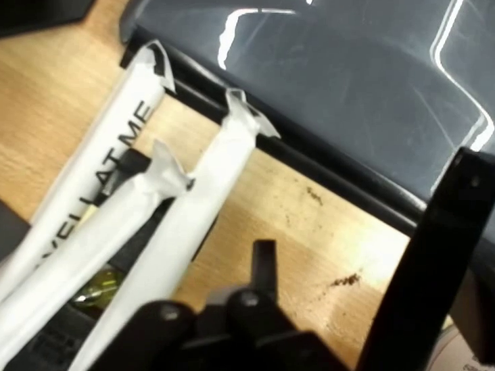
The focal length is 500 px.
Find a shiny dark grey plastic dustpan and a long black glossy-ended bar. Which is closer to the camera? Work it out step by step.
Shiny dark grey plastic dustpan: pixel (328, 68), depth ~ 20.2 cm
Long black glossy-ended bar: pixel (430, 271), depth ~ 13.5 cm
Depths: 13.5 < 20.2
Closer: long black glossy-ended bar
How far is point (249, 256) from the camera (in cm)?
20.7
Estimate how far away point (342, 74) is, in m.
0.203
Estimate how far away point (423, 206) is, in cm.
21.7
